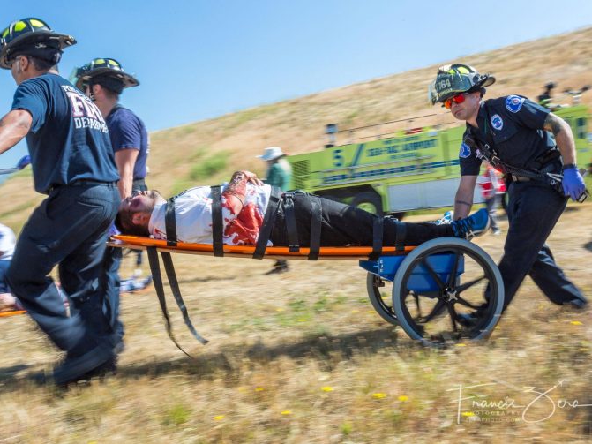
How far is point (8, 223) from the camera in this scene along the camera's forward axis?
67.1ft

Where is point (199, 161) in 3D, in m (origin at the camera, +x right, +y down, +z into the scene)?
(-4.27, -2.70, 25.94)

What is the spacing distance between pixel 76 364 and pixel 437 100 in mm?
2826

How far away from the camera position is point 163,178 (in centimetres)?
2498

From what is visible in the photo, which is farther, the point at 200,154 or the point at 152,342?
the point at 200,154

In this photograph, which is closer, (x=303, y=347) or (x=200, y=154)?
(x=303, y=347)

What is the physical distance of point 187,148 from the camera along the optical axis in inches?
1131

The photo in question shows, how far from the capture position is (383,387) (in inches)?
118

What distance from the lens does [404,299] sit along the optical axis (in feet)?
12.0

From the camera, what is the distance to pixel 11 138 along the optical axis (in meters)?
2.78

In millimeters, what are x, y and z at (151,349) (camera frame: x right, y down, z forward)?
(-1047, 925, 4227)

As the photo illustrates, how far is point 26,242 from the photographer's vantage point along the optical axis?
3183 millimetres

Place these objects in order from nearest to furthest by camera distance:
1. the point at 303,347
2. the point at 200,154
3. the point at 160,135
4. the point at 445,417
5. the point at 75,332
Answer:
the point at 445,417 → the point at 75,332 → the point at 303,347 → the point at 200,154 → the point at 160,135

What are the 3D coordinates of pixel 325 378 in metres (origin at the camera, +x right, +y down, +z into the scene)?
(0.17, 0.87, 3.26)

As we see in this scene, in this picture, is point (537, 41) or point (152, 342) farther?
point (537, 41)

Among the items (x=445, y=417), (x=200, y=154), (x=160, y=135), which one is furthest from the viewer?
(x=160, y=135)

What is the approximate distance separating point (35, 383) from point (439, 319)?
2.62 meters

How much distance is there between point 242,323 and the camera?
479 cm

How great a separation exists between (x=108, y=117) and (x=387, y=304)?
2.64 meters

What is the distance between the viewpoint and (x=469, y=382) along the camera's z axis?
2.99 metres

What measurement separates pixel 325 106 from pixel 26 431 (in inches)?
1090

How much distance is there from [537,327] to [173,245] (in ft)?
8.00

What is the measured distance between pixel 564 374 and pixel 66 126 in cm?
291
